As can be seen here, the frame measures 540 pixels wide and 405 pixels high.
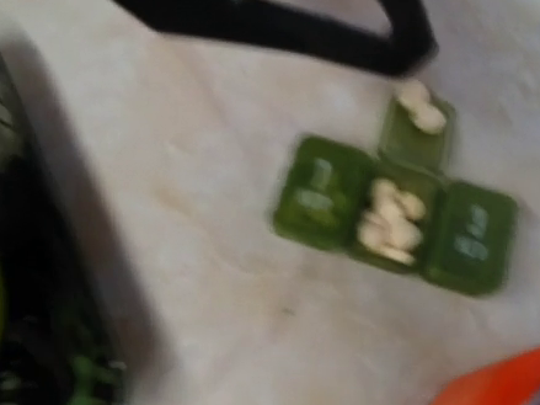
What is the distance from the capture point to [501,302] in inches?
9.38

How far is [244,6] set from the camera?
153 millimetres

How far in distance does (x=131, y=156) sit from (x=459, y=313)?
5.84 inches

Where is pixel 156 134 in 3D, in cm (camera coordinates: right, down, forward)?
(-4.8, -2.9, 26.5)

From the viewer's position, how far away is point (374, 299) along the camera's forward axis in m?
0.239

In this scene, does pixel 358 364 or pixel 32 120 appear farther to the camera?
pixel 32 120

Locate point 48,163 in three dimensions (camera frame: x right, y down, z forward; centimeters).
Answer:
(-9.5, -1.7, 26.1)

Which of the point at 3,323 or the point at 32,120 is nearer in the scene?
the point at 3,323

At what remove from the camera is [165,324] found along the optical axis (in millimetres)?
236

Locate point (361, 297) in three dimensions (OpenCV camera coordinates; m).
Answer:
(0.035, 0.037, 0.240)

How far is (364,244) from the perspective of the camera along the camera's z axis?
0.228 metres

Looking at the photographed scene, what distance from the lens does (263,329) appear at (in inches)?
9.26

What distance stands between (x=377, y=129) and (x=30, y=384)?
171 mm

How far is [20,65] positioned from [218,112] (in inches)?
3.89

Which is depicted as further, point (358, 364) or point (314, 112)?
point (314, 112)

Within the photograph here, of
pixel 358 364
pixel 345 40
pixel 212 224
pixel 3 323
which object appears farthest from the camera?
pixel 212 224

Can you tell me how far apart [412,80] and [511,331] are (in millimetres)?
117

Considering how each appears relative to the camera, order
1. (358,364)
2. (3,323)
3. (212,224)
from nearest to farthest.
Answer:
(3,323) < (358,364) < (212,224)

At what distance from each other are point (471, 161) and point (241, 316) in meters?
0.117

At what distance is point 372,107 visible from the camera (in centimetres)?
27.0

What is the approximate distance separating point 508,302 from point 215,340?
0.116 meters

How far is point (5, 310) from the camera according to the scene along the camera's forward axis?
8.47 inches

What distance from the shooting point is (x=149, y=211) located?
0.829ft
